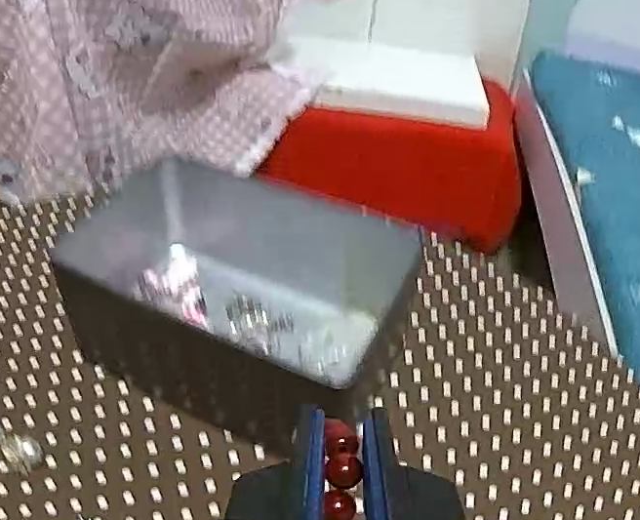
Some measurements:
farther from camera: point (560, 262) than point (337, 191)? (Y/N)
N
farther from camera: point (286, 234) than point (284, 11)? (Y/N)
N
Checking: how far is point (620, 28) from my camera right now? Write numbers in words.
one hundred thirty centimetres
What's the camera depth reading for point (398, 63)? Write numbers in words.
one hundred thirty-six centimetres
